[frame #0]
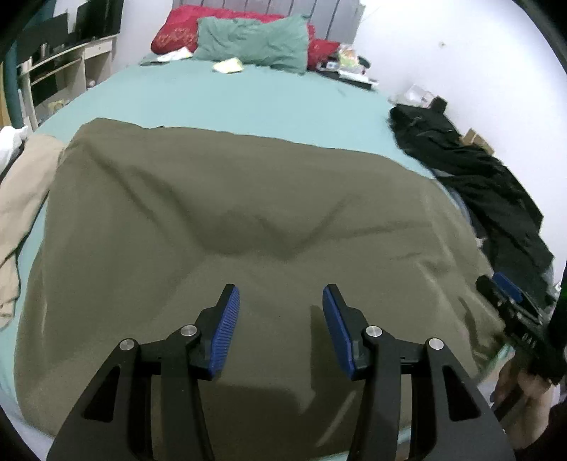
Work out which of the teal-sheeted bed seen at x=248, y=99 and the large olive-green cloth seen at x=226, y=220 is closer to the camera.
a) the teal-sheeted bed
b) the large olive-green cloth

b

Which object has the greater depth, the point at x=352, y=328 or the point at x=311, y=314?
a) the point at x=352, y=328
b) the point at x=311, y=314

b

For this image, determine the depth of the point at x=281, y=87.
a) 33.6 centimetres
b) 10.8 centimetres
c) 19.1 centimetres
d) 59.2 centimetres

d

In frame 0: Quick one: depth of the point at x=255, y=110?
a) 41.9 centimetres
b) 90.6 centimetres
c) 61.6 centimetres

a

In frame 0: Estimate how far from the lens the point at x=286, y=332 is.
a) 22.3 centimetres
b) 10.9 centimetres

b

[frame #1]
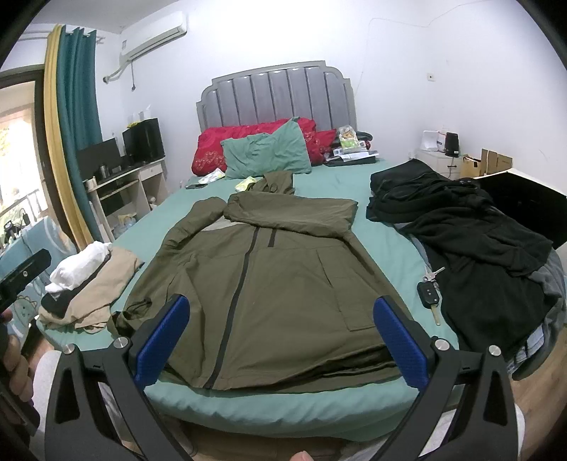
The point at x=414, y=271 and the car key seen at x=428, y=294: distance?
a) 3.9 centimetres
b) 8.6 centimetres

b

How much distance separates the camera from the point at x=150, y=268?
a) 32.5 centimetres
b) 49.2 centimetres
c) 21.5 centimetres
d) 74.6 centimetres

b

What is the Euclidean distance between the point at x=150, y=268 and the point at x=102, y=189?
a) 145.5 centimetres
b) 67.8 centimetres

a

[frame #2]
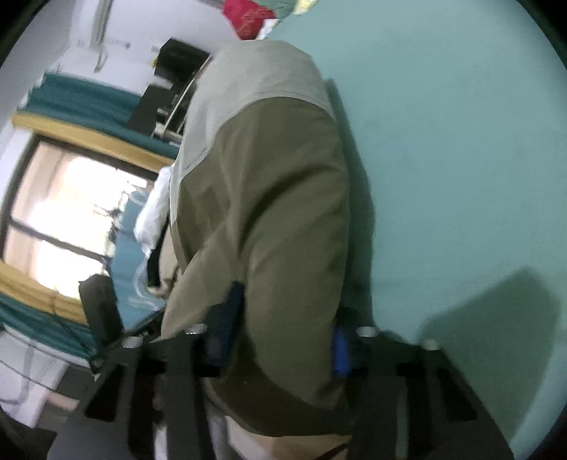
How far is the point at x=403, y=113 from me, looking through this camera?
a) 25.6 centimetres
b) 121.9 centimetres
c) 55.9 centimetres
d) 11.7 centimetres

d

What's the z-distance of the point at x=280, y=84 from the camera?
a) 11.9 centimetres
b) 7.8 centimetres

a

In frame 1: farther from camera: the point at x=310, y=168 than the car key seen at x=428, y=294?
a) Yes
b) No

a

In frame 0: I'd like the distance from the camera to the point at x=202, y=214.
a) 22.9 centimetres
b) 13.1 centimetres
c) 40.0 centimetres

b

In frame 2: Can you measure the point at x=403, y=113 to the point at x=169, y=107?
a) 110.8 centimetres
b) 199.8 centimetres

b

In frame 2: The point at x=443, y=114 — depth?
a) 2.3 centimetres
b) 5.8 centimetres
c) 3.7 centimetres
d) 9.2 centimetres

d

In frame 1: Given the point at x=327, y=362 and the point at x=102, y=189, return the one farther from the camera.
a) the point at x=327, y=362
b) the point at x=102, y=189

b

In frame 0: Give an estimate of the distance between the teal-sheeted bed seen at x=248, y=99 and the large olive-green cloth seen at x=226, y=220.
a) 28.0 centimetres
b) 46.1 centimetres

b

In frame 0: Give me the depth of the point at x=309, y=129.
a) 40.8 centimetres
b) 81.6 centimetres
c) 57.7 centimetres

a

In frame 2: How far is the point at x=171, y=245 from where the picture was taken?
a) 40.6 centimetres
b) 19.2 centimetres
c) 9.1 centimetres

a

